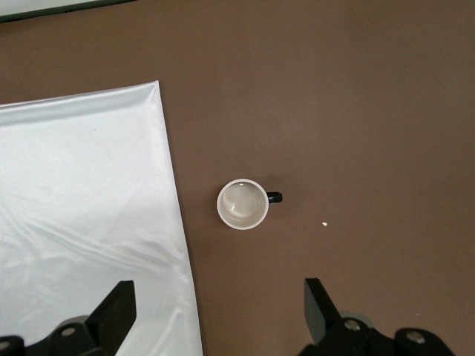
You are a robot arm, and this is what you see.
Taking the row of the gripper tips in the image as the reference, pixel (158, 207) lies above it.
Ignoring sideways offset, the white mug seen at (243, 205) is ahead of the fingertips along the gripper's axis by 44.6 centimeters.
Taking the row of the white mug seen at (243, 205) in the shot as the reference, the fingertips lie below it.
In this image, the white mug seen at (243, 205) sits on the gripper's right.
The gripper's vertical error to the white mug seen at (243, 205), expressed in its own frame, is 4.7 centimeters down.
